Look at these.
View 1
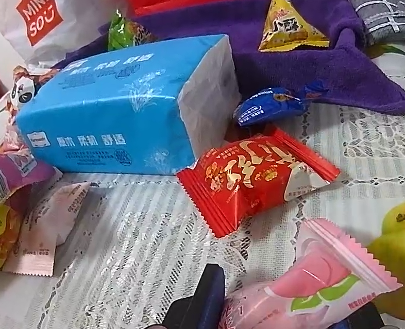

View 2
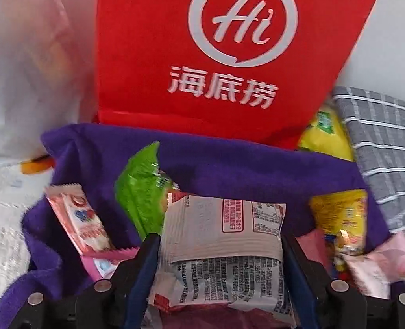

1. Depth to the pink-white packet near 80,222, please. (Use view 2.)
about 5.9 inches
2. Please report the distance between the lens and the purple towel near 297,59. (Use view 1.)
about 8.1 inches
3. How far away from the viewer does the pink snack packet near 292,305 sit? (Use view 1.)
about 3.5 inches
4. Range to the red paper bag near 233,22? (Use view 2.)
about 6.3 inches
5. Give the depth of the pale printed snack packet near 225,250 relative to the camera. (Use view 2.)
about 3.7 inches
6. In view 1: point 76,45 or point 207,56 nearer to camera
point 207,56
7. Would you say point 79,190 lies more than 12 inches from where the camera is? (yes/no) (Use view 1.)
no
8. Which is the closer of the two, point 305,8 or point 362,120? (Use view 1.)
point 362,120
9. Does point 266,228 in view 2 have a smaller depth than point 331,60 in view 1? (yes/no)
yes
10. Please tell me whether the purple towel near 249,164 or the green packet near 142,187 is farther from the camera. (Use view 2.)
the purple towel
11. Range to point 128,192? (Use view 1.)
about 7.7 inches
